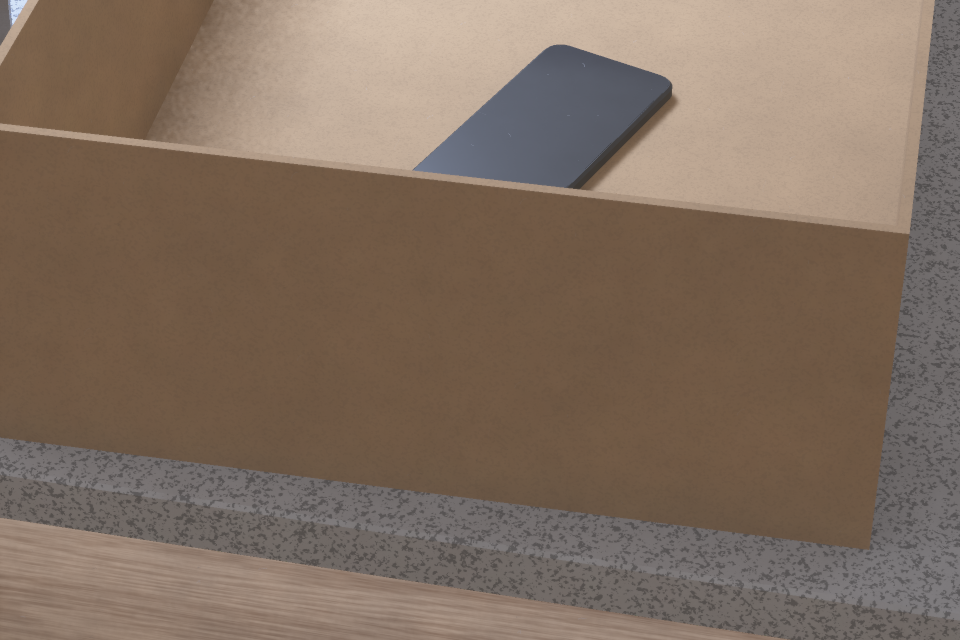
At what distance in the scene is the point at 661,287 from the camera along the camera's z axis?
1190mm

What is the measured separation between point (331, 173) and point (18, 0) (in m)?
0.485

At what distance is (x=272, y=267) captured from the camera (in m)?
1.220

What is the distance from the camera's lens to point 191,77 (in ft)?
5.069

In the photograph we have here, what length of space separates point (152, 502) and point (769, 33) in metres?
0.496

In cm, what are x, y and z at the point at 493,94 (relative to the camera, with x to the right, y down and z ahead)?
(0.7, -12.1, 153.6)

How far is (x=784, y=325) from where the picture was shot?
1190 mm

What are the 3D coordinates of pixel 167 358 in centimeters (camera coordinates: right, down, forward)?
(-13.7, 1.7, 126.2)

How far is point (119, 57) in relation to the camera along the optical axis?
1.430 meters

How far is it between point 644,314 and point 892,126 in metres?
0.364

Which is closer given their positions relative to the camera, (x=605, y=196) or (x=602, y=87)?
(x=605, y=196)

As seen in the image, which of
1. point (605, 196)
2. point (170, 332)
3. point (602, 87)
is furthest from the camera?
point (602, 87)

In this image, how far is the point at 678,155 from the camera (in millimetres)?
1492

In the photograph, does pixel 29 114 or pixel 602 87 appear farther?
pixel 602 87

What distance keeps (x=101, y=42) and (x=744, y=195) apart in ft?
1.095

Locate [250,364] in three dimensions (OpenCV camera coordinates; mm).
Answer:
(-100, 19, 1255)

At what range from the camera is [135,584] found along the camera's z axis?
2320 mm

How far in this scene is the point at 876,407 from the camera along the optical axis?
1.207 meters

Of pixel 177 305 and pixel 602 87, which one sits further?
pixel 602 87

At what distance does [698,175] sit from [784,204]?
0.049 m

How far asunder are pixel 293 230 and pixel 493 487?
0.155 meters

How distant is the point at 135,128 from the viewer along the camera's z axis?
58.11 inches

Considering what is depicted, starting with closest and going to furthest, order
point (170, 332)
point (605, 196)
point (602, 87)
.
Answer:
point (605, 196) → point (170, 332) → point (602, 87)
